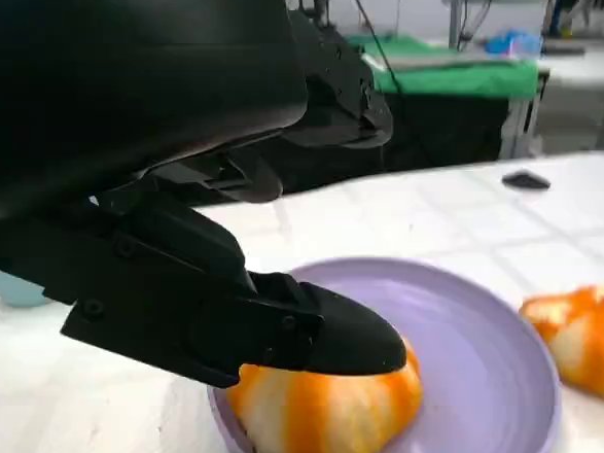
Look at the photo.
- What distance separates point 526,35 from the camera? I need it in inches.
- Roughly 43.5in from the viewpoint.
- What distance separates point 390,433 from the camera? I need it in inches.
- Roughly 7.8in from the viewpoint.
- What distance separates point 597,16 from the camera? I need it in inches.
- Roughly 73.5in from the viewpoint.
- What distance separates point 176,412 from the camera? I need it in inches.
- Roughly 9.6in from the viewpoint.
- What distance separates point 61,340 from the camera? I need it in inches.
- Roughly 12.1in from the viewpoint.
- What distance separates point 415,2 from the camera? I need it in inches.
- Roughly 79.4in from the viewpoint.
